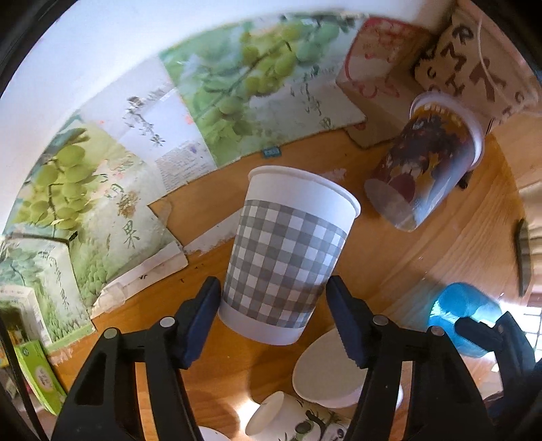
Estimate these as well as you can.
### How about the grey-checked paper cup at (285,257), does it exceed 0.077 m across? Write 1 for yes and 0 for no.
0

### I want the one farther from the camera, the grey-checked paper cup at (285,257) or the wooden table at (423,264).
the wooden table

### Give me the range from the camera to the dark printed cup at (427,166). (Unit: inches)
around 4.4 in

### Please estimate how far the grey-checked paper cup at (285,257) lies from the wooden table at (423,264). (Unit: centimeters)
around 16.2 cm

